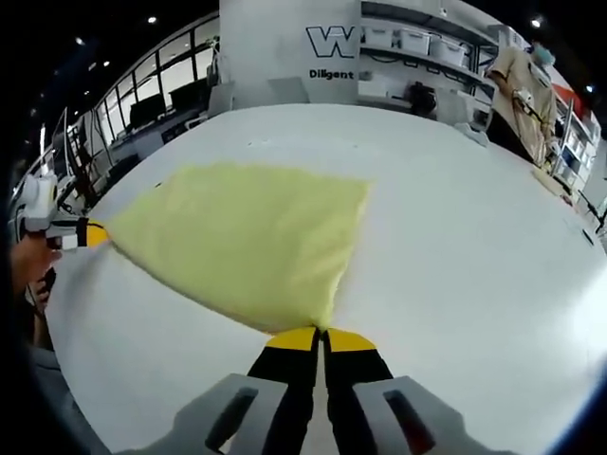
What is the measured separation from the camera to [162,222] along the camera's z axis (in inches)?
8.29

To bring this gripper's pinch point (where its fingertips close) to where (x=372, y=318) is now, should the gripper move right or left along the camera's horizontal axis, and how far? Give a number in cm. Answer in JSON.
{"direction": "right", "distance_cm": 3.2}

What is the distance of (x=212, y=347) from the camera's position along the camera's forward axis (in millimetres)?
121

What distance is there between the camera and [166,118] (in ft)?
5.146

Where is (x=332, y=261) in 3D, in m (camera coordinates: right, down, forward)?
(0.014, 0.020, 0.164)

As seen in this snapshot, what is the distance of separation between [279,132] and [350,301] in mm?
455

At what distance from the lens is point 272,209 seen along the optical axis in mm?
215

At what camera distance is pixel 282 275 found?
0.509 feet

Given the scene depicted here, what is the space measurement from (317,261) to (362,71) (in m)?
2.281

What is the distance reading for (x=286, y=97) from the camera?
151.8cm

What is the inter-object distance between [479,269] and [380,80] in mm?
2109

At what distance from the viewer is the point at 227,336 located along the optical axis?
5.04 inches

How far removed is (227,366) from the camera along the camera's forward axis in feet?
0.366

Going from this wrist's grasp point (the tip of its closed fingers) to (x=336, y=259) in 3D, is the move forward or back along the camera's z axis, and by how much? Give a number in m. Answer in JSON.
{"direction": "forward", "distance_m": 0.038}

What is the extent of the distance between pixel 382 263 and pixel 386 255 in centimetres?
1.1

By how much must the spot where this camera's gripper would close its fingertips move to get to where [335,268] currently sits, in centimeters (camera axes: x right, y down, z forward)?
(0.5, -3.0, 3.1)

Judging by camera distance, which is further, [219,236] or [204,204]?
[204,204]

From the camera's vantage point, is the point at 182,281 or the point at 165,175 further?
the point at 165,175

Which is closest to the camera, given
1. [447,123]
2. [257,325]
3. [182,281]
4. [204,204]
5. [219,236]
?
[257,325]

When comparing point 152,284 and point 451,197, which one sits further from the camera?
point 451,197

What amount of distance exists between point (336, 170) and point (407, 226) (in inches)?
5.72

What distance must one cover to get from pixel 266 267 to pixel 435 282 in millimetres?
152

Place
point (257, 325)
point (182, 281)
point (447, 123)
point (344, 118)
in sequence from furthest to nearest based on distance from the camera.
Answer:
point (447, 123) > point (344, 118) > point (182, 281) > point (257, 325)

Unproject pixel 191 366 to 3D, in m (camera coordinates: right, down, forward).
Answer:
(-0.096, 0.099, 0.107)

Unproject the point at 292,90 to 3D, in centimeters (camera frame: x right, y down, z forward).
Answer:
(-22.2, -142.0, 154.5)

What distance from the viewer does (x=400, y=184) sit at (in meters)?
0.268

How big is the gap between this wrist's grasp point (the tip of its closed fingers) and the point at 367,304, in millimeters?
36
